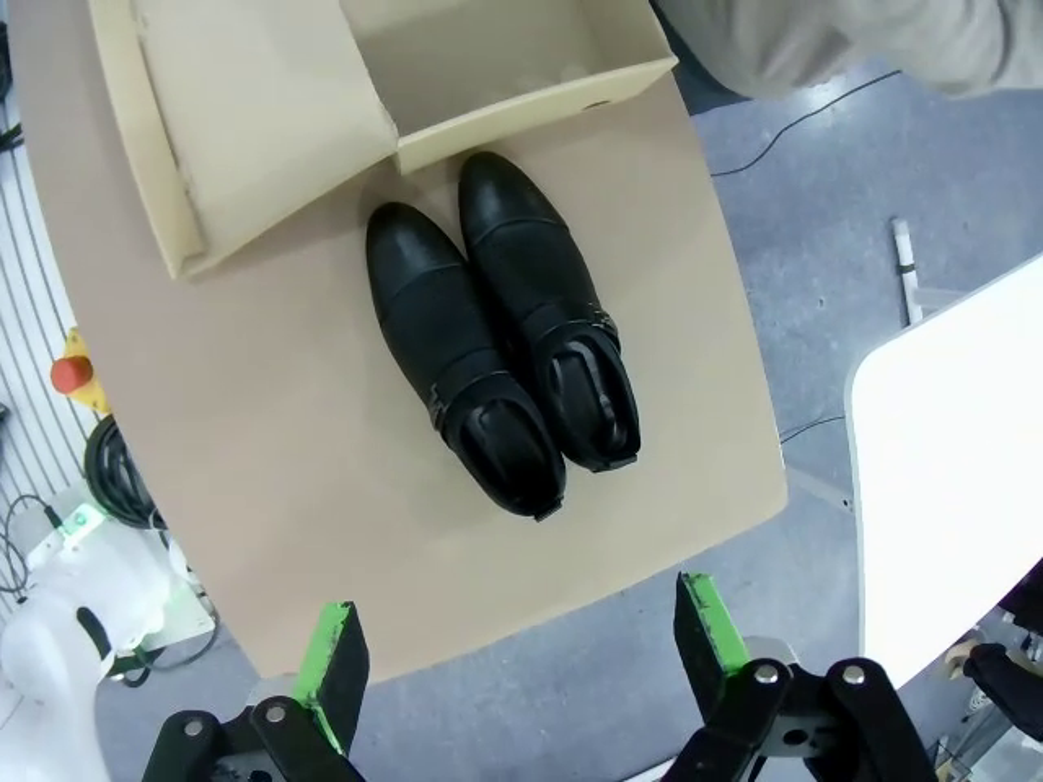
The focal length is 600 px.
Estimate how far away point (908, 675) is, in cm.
72.3
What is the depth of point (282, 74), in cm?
35.4
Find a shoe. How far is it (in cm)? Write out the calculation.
Pixel: (435, 329)
Edge pixels: (379, 209), (531, 516)
Apparent size = sqrt((531 - 379)^2 + (516 - 209)^2) = 343 px
Physical size ≈ 26.3 cm
Depth = focal length * physical size / apparent size = 600 * 26.3 / 343 = 46.0 cm
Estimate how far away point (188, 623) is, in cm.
63.4
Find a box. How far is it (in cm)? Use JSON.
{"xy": [251, 105], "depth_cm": 37.4}
